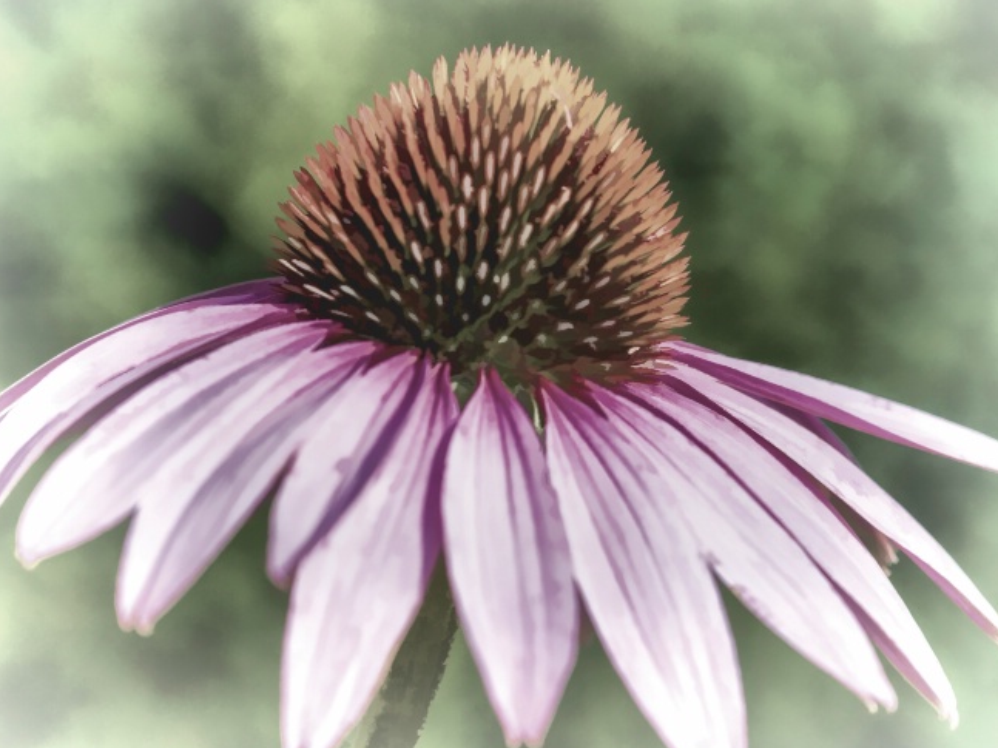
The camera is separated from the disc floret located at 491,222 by 12.2 centimeters.
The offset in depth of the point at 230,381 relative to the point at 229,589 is -3.4 centimeters.
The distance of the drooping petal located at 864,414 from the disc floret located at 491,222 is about 3.5 centimeters.
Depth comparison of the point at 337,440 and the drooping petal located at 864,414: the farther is the drooping petal located at 864,414.
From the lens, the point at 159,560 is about 9.3 centimeters away.
